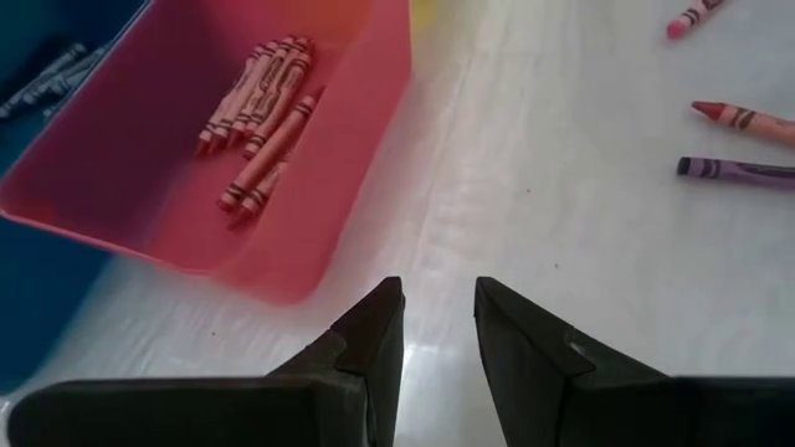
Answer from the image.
[request] Which way along the left-right axis of the frame is the pink tray @ (108, 184) from the hand?
[reply] left
[request] Which side of the frame should the blue tray @ (51, 266) be slid toward to align with the gripper?
[reply] right
[request] In the image, to move the pink tray @ (108, 184) to the blue tray @ (51, 266), is the direction down or up?
[reply] down
